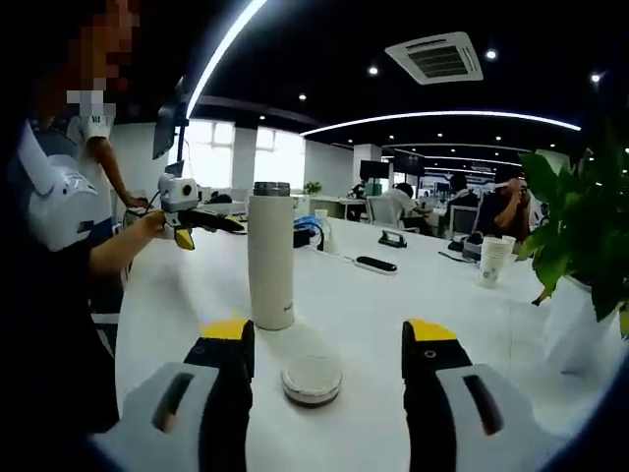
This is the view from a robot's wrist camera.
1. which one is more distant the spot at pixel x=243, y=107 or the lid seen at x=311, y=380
My answer is the spot at pixel x=243, y=107.
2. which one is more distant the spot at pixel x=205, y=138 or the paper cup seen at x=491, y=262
My answer is the spot at pixel x=205, y=138.
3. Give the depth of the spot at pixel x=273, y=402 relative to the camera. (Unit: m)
Around 0.157 m.
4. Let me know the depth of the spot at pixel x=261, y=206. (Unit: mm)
The spot at pixel x=261, y=206 sits about 251 mm away.
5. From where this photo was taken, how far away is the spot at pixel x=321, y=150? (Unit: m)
Looks like 5.726 m.
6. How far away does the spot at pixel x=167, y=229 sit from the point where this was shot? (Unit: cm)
35.6 cm from the camera.
